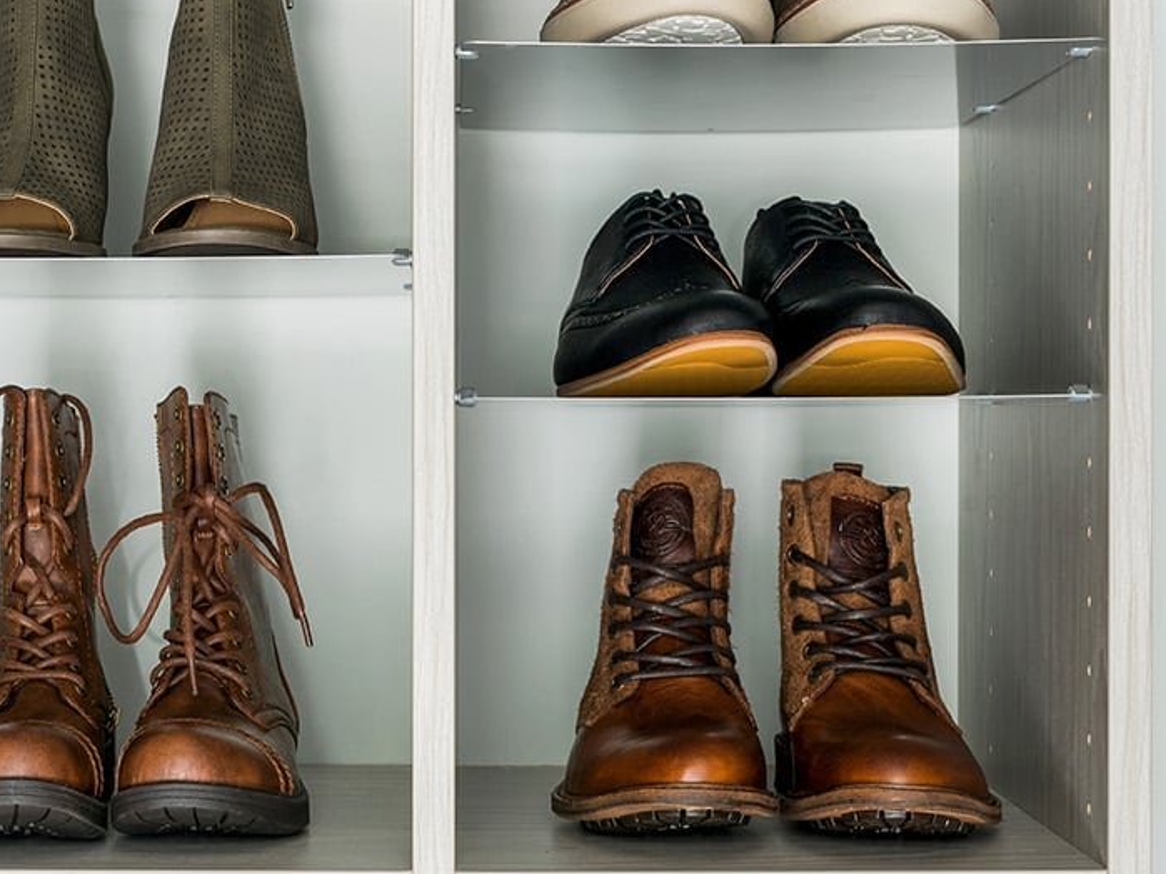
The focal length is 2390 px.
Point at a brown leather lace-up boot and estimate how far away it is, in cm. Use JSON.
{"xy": [34, 646], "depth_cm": 134.6}
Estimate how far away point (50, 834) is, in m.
1.269
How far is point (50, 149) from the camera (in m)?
1.322
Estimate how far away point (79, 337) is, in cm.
153.3
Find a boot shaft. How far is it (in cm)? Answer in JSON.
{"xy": [232, 84], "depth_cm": 133.6}
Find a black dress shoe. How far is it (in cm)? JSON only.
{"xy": [843, 307], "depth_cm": 124.5}
